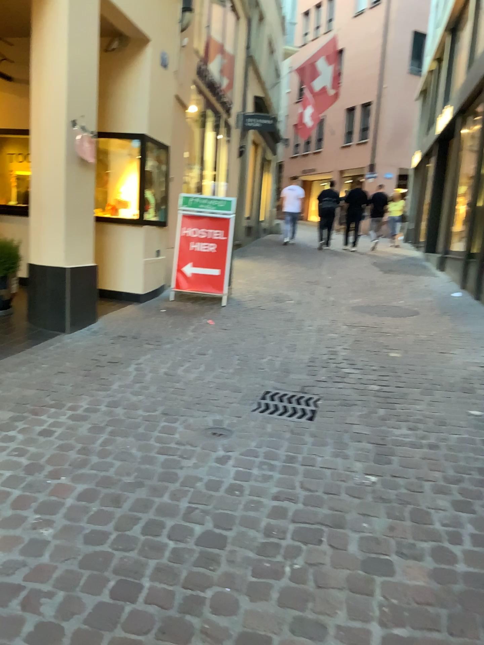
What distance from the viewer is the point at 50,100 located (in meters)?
4.09

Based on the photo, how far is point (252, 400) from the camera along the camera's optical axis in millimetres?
3242

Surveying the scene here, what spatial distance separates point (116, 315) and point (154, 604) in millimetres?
3598

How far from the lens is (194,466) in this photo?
2.40m

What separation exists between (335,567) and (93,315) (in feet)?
11.3

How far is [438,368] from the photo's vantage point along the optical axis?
395 centimetres

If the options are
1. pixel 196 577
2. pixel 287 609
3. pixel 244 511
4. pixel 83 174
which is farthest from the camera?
pixel 83 174

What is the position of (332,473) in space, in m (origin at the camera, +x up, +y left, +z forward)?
(-0.70, -0.41, 2.39)

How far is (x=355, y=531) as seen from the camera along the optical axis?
197 cm

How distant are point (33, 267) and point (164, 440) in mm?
2386

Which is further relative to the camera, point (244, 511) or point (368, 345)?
point (368, 345)

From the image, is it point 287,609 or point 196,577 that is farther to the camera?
point 196,577

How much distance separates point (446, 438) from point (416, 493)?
63cm

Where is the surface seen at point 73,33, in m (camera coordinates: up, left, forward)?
(2.13, 1.26, 4.04)

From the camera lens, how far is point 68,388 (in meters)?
3.18

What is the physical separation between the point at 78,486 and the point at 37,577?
51 centimetres

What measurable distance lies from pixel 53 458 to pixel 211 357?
179 centimetres

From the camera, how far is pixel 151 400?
3.11 m

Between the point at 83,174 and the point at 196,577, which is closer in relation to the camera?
the point at 196,577

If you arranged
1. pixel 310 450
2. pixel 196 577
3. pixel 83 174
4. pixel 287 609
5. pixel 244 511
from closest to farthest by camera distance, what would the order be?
pixel 287 609 < pixel 196 577 < pixel 244 511 < pixel 310 450 < pixel 83 174

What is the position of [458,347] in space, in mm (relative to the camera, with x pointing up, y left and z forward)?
(-270, -1821, 4496)

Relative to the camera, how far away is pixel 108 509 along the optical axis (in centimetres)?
201

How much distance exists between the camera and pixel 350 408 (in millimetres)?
3176
